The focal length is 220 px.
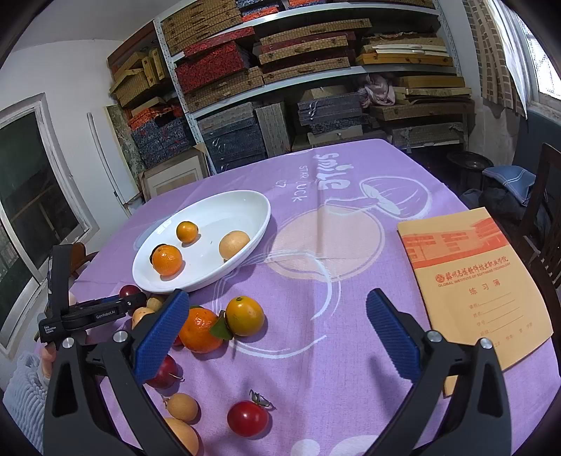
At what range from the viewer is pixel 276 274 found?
0.823 ft

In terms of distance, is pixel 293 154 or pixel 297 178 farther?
pixel 293 154

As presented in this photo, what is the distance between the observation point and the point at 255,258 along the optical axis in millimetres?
287

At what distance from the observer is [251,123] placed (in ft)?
4.108

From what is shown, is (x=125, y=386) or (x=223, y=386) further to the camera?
(x=223, y=386)

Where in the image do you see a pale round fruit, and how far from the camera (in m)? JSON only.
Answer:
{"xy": [234, 245], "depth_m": 0.269}

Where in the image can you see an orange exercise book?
(473,281)

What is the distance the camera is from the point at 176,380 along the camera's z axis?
16.1cm

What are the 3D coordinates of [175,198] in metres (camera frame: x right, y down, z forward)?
(-0.346, -0.108, 0.668)

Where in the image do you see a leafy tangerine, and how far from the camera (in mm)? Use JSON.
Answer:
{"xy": [202, 330], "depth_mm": 170}

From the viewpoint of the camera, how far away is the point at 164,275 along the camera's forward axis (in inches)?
11.30

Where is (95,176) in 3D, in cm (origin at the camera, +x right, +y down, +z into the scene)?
(-129.9, -38.7, 109.8)

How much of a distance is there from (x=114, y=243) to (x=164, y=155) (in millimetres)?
1188

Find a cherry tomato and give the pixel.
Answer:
[247, 418]

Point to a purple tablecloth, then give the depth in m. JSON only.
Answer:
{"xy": [333, 246], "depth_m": 0.263}

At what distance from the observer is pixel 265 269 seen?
262mm

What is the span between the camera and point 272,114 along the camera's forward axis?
122.0 cm

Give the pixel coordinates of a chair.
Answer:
(547,225)

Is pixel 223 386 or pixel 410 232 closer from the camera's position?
pixel 223 386

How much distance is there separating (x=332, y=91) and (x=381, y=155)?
975 mm

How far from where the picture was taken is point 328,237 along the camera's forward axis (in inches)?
11.03

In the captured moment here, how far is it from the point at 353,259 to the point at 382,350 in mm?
114

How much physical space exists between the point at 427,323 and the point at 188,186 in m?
0.801
